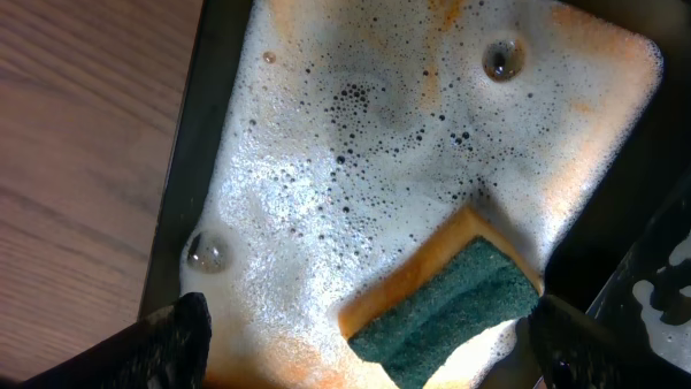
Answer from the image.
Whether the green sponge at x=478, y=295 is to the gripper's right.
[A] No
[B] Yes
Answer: [B] Yes
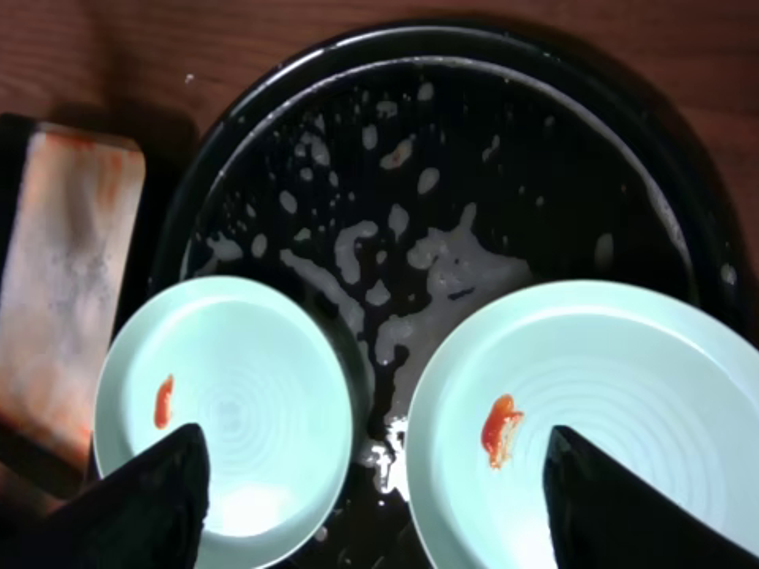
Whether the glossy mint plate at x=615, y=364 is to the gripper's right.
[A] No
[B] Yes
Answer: [B] Yes
